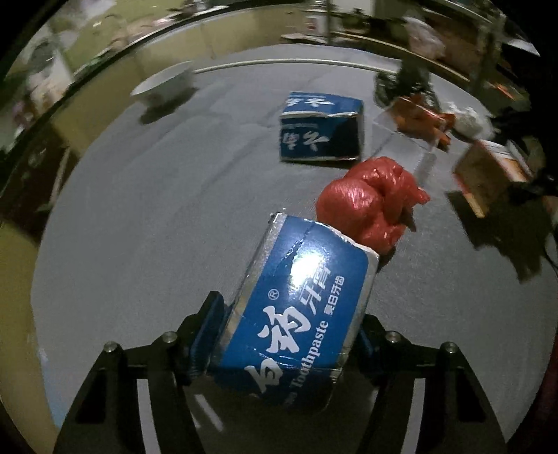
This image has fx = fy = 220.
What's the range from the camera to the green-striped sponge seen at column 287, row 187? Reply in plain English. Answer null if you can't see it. null
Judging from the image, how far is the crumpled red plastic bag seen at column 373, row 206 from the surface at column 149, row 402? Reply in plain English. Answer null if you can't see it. Approximately 0.193 m.
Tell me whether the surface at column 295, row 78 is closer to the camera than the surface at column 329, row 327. No
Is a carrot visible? No
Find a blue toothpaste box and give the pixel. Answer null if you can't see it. column 300, row 297
